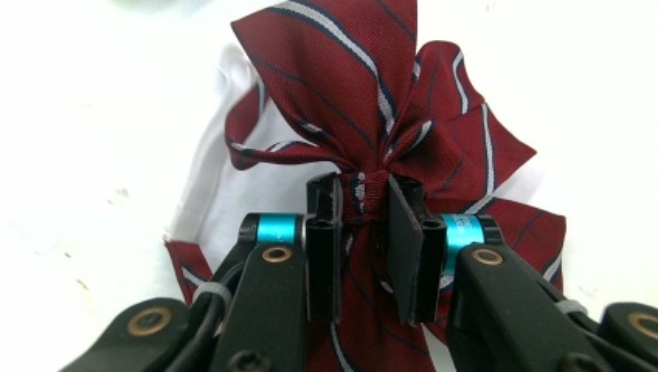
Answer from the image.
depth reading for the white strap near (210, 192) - 0.155 metres
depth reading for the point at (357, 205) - 0.092 metres
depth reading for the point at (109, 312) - 0.141 metres
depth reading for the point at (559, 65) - 0.170 metres
